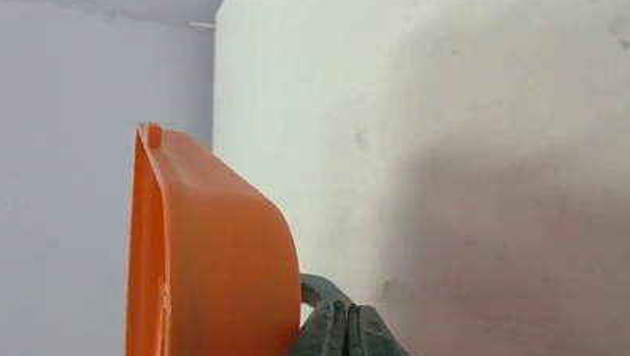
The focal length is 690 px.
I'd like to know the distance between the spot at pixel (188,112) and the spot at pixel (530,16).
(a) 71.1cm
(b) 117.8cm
(a)
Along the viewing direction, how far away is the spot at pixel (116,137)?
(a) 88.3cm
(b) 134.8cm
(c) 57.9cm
(a)
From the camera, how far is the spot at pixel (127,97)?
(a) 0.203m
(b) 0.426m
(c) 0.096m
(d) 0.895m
(d)
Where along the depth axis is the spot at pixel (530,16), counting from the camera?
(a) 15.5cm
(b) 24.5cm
(b)
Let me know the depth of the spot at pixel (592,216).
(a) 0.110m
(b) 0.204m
(b)
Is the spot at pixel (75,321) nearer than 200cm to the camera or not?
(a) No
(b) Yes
(b)
